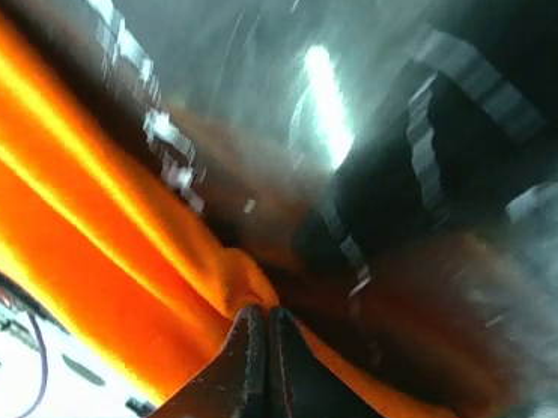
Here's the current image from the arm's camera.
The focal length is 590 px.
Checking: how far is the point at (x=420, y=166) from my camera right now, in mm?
84 mm or so.

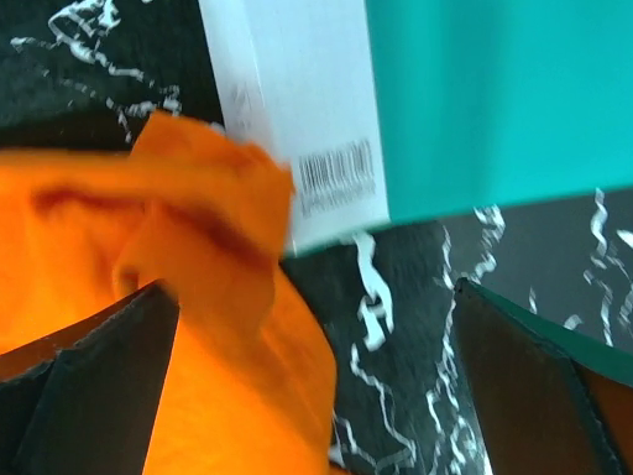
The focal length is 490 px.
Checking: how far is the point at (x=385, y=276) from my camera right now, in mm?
188 mm or so.

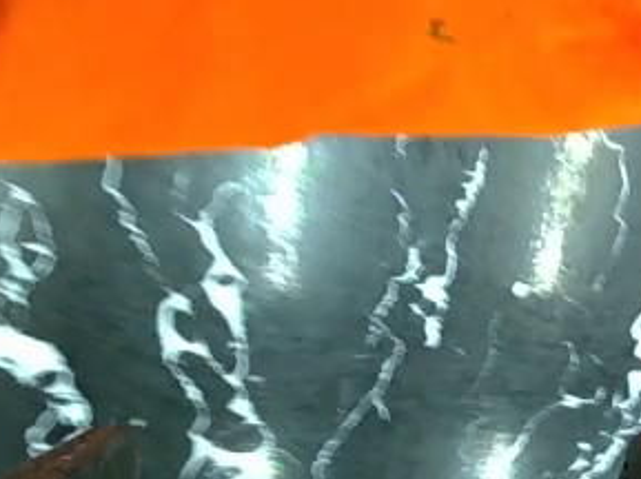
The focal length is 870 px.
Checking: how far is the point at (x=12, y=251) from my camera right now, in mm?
245 mm or so.

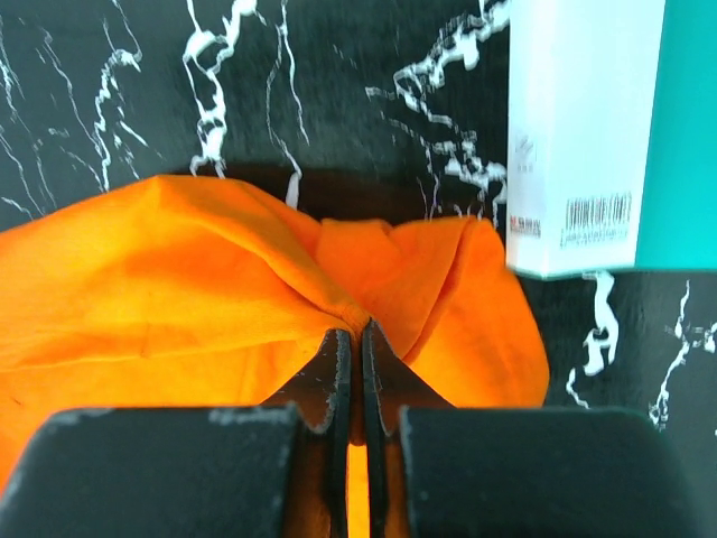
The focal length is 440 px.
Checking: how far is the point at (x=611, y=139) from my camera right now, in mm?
163 mm or so.

